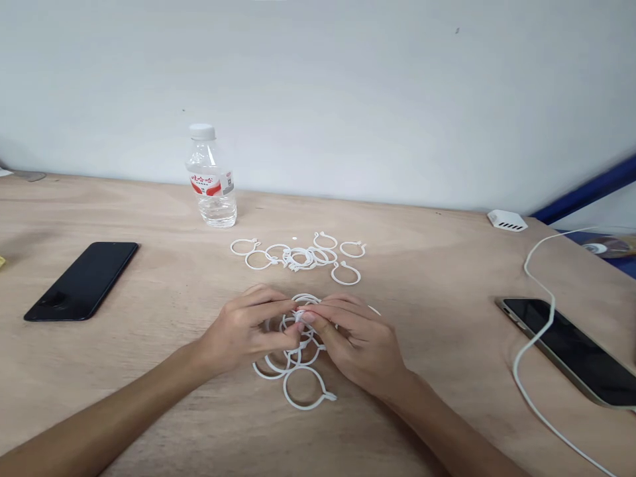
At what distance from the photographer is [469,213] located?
25.69 inches

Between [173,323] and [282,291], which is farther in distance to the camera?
[282,291]

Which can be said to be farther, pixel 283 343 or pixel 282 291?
pixel 282 291

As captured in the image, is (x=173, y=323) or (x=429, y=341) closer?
(x=173, y=323)

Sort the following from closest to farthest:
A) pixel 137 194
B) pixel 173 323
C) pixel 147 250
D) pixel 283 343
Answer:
pixel 283 343 < pixel 173 323 < pixel 147 250 < pixel 137 194

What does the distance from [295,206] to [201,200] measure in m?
0.22

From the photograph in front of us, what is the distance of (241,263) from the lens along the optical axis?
12.81 inches

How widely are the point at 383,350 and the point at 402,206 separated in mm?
513

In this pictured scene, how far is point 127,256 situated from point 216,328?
0.23m

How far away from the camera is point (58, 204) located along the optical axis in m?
0.33

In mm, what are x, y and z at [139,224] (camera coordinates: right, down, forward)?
(-361, -38, 345)

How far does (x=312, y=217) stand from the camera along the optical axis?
474mm

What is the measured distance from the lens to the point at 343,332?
216 millimetres

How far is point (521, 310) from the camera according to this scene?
0.41 meters

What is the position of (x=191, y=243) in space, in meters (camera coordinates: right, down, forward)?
(-0.231, 0.013, 0.335)

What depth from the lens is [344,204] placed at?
1.795ft

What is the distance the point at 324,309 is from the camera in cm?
22.1

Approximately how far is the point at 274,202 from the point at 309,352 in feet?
1.28

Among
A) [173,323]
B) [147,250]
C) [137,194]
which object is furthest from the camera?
[137,194]

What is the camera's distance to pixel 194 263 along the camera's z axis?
0.989 ft

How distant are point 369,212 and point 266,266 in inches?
12.86

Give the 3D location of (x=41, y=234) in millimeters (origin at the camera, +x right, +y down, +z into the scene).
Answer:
(-501, -10, 268)

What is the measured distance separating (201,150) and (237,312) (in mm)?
286
